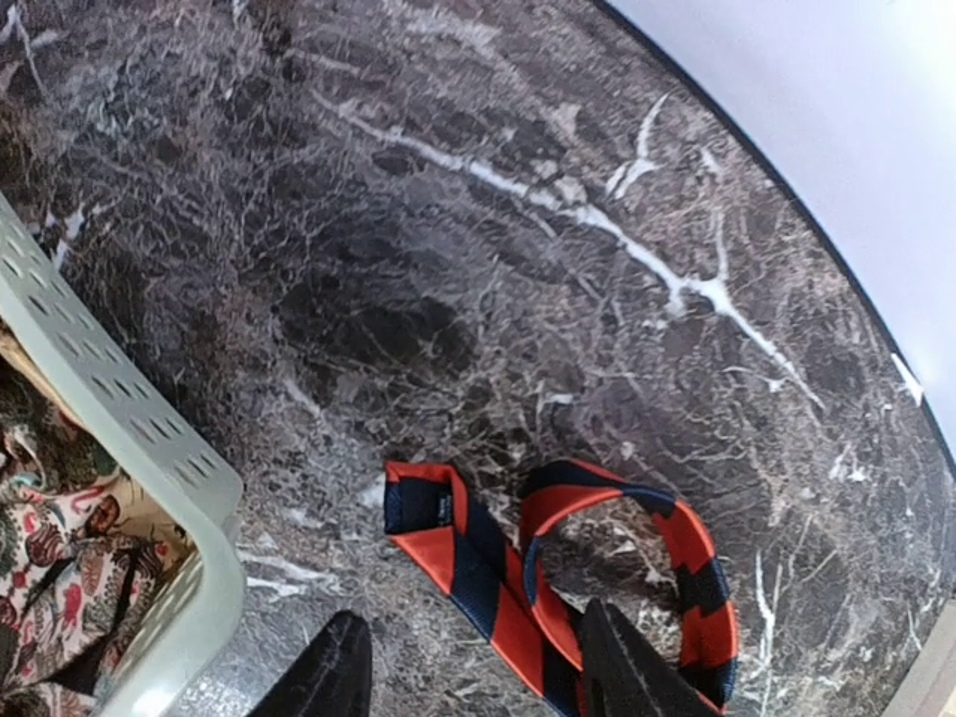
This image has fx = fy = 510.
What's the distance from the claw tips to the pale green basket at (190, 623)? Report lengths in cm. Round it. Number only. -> 6
